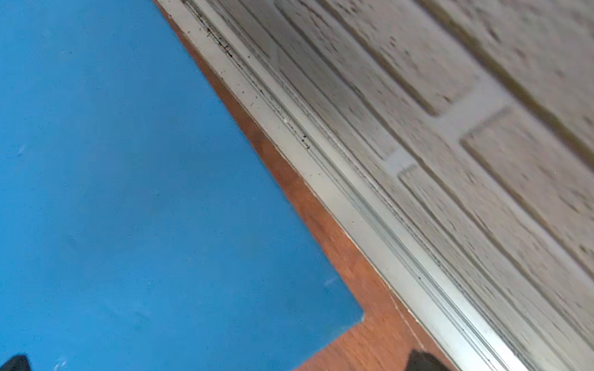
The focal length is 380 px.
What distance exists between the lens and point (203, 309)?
0.14 m

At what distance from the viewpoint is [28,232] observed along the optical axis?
0.459 ft

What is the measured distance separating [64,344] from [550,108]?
0.572 feet

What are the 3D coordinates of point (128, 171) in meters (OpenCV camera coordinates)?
(-0.070, -0.006, 0.146)

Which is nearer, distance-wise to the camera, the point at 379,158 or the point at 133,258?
the point at 133,258

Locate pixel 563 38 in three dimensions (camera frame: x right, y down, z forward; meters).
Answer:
(0.059, -0.031, 0.098)

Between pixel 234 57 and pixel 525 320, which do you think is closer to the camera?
pixel 525 320

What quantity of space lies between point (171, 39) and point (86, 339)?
119 millimetres

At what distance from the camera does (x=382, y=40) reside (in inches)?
6.27

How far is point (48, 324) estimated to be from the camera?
5.35 inches

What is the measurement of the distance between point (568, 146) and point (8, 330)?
197mm

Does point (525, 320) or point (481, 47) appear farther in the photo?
point (525, 320)

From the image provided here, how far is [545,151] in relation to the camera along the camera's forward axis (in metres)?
0.13

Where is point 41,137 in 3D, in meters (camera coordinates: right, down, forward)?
(-0.110, -0.019, 0.146)

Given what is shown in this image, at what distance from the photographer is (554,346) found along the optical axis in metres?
0.24

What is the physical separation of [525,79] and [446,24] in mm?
26

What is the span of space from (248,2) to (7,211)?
0.20 m

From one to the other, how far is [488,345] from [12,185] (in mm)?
312

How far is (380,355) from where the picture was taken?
25.4 cm

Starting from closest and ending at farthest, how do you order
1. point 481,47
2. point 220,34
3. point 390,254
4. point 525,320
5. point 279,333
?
point 481,47, point 279,333, point 525,320, point 390,254, point 220,34

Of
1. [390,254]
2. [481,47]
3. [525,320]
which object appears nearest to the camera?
[481,47]

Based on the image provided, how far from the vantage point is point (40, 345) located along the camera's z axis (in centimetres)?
13.5

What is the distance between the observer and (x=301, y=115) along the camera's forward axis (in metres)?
0.32
